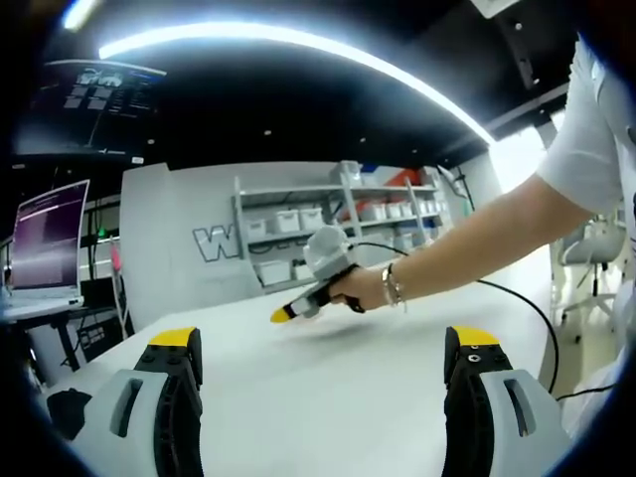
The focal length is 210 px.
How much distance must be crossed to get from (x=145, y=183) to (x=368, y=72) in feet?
10.521

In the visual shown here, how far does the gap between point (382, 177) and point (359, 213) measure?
4.665ft

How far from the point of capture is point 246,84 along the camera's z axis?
1.725 metres

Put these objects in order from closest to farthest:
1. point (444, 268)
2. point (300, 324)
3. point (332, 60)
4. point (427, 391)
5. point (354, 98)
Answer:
point (427, 391), point (444, 268), point (300, 324), point (332, 60), point (354, 98)

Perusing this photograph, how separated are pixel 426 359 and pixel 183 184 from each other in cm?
320.3

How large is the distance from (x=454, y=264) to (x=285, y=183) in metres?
3.233

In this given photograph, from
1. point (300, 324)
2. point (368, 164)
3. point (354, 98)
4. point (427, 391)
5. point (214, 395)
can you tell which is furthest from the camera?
point (368, 164)

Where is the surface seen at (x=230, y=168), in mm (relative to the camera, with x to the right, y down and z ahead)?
(-1384, -1072, 2854)

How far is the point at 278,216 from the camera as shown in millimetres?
2396

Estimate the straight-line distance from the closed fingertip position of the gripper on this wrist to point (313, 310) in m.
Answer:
0.198

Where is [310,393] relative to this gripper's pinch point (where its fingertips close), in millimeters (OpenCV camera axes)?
(-8, 99, 42)

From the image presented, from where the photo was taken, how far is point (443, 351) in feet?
0.573

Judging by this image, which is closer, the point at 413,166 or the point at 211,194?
the point at 211,194

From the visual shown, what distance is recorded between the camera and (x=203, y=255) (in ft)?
8.002

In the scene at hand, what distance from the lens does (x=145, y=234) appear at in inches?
77.32

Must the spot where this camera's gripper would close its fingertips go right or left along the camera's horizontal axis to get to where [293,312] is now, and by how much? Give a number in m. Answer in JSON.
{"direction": "left", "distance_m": 0.041}

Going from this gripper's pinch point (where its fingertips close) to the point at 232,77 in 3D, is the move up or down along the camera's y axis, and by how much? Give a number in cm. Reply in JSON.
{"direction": "up", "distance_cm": 172.4}

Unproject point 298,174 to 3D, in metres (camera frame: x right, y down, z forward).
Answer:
(-0.385, -1.079, 3.381)

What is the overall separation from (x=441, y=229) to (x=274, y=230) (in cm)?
345.0

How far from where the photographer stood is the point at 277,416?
131mm

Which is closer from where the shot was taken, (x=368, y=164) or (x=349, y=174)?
(x=349, y=174)

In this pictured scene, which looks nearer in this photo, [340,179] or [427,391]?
[427,391]

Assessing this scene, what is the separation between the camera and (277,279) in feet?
8.404

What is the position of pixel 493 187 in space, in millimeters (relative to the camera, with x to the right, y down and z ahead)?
(4401, -1340, 3972)

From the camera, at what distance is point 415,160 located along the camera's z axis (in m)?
4.370

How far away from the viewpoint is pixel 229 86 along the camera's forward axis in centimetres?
165.7

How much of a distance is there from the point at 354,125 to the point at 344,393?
10.992ft
